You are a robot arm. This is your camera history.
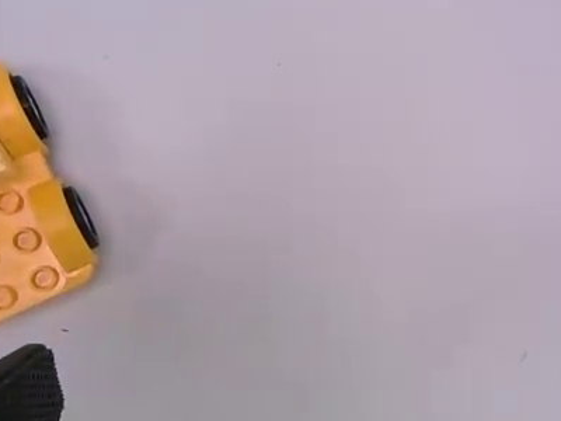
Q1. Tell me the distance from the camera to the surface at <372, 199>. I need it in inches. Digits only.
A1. 10.5

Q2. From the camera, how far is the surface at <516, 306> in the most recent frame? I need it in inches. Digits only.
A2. 11.1

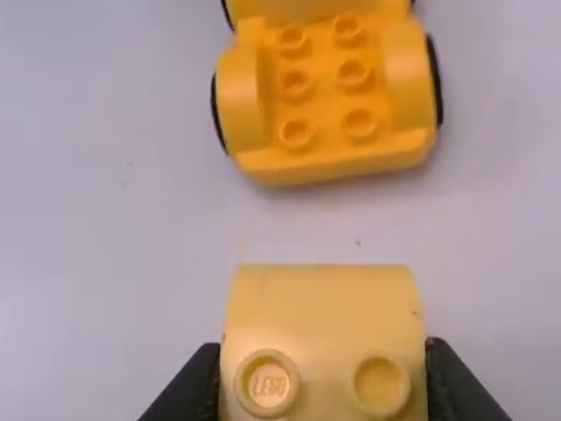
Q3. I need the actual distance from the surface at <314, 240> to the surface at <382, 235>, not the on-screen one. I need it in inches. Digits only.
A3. 0.7

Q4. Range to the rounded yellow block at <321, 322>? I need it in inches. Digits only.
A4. 3.5

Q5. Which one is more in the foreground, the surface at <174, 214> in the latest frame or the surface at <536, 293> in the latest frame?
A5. surface at <536, 293> in the latest frame

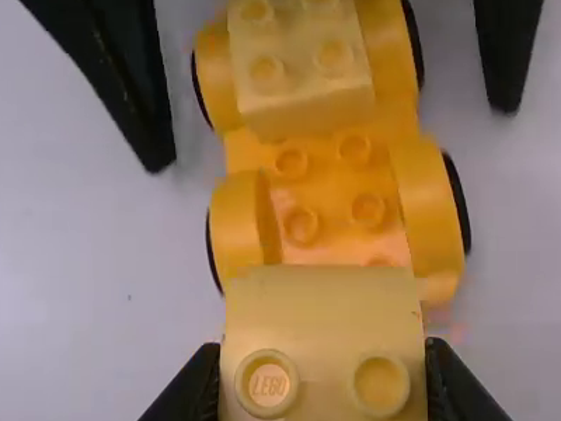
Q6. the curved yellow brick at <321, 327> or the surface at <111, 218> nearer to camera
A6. curved yellow brick at <321, 327>

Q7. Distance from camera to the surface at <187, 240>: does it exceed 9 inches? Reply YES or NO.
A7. NO

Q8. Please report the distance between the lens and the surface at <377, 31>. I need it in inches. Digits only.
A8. 5.2

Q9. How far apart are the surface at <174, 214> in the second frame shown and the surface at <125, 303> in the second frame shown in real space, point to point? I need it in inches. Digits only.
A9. 1.1

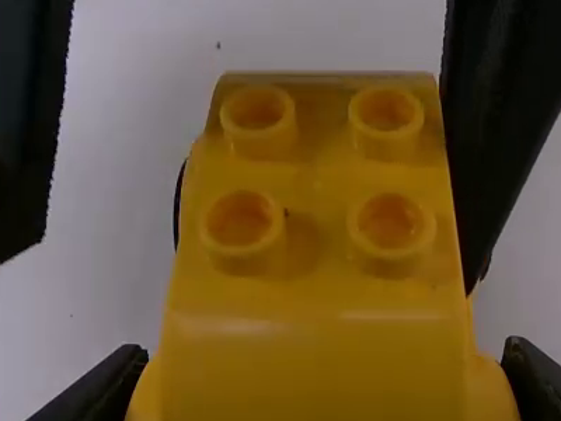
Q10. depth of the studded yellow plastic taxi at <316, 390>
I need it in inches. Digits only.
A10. 2.4

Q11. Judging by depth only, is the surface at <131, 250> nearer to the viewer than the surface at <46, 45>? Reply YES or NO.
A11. NO

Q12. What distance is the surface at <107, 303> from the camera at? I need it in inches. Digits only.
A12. 4.9

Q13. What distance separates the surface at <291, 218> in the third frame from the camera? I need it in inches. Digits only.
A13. 5.2

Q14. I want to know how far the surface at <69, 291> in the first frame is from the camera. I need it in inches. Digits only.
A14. 9.3

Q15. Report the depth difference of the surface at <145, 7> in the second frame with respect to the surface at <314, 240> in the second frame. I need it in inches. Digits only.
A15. 2.1

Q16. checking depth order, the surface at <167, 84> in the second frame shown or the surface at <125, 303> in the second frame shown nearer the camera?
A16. surface at <125, 303> in the second frame shown

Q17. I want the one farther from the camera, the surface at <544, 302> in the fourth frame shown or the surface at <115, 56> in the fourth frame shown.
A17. surface at <115, 56> in the fourth frame shown

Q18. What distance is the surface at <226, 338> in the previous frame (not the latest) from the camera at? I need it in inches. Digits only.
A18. 3.5

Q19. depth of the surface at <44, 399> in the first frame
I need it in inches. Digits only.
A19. 3.8

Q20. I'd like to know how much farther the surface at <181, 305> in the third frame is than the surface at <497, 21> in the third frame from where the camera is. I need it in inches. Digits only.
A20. 1.1

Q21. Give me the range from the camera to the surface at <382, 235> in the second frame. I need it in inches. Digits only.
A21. 5.9

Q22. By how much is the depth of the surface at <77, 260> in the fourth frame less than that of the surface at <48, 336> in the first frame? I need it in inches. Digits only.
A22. 4.0

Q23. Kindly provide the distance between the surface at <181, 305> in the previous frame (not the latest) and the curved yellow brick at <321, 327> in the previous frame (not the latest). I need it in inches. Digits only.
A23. 3.1

